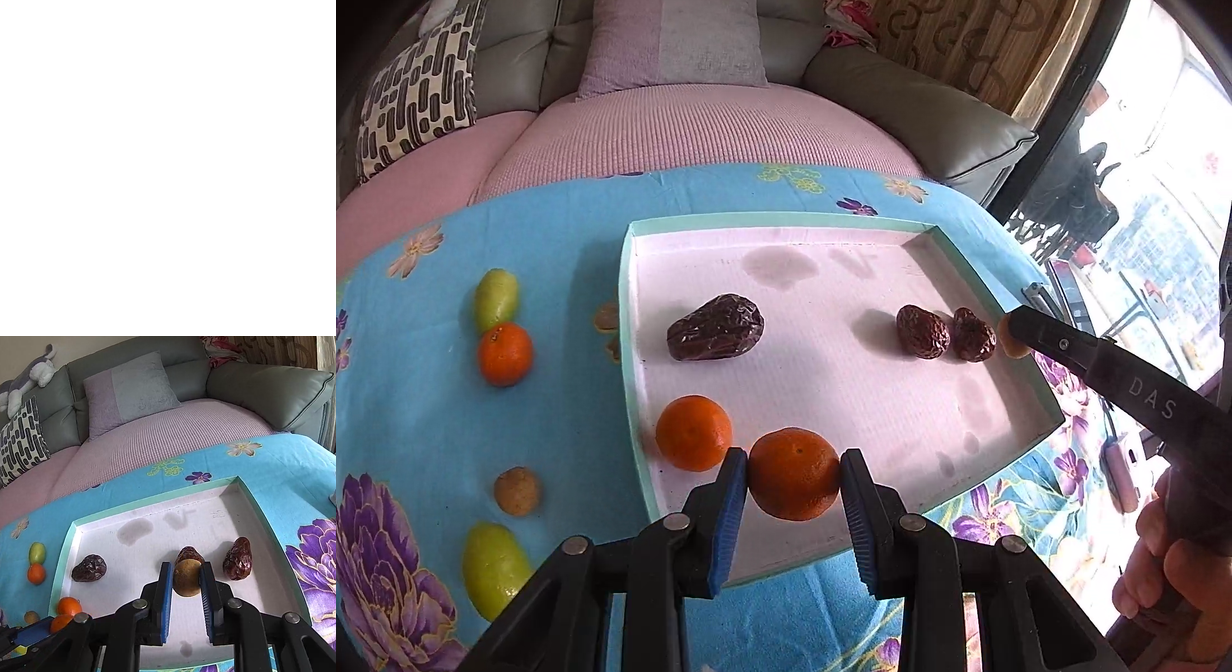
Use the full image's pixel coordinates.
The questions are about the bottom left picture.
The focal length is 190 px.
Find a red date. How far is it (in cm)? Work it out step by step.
Pixel: (189, 553)
Endpoints: (177, 556), (200, 554)
Apparent span = √((200 - 177)² + (556 - 554)²) = 23 px
Actual span ≈ 2.5 cm
Depth = focal length · actual span / apparent span = 190 · 2.5 / 23 = 20.7 cm
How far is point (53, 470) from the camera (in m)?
0.639
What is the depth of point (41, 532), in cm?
34.2
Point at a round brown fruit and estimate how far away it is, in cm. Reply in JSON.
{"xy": [186, 580], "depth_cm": 12.4}
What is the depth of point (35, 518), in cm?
38.3
